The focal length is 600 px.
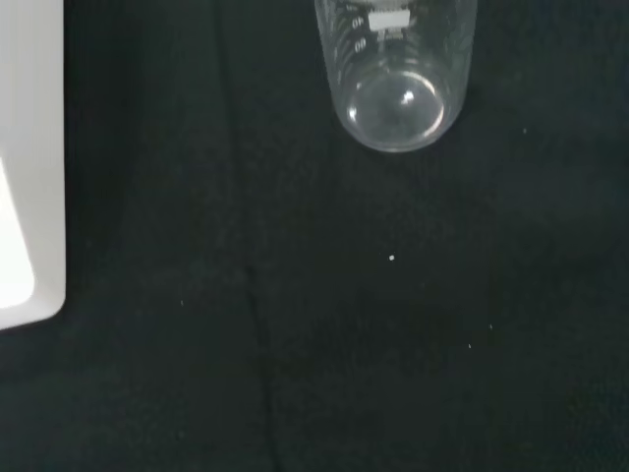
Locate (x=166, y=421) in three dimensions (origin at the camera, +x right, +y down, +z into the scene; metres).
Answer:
(-0.047, 0.058, 0.190)

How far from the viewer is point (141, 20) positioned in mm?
266

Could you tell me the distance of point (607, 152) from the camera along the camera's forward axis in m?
0.211

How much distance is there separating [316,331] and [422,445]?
47mm

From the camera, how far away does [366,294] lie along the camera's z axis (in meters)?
0.200

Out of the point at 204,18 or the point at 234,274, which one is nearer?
the point at 234,274

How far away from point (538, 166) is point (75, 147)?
6.93 inches

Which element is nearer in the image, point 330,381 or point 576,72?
point 330,381

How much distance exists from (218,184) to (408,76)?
0.081 m

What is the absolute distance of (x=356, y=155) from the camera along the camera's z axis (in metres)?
0.223

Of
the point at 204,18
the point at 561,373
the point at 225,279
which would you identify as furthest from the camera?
the point at 204,18

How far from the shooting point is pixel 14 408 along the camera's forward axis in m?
0.198

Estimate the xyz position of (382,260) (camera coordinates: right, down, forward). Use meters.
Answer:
(0.022, 0.008, 0.205)

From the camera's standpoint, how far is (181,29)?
0.857 feet

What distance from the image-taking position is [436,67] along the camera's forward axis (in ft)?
0.621

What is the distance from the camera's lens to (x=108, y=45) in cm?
26.2

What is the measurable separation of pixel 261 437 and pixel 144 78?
15.4 centimetres

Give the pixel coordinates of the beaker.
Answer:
[398,69]
